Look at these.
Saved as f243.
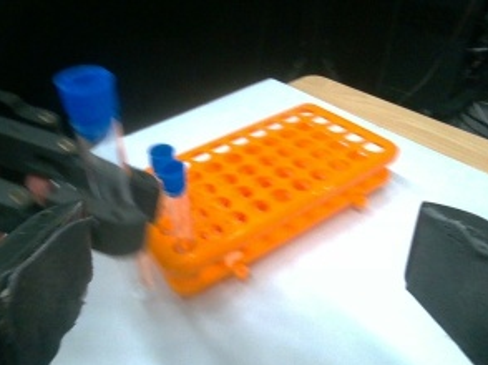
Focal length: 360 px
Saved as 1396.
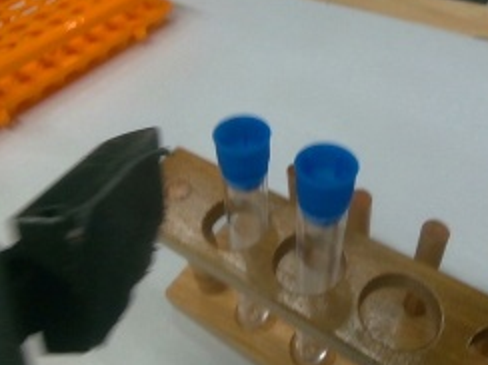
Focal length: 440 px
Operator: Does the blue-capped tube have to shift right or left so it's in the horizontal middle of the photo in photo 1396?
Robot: left
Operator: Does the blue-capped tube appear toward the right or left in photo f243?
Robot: left
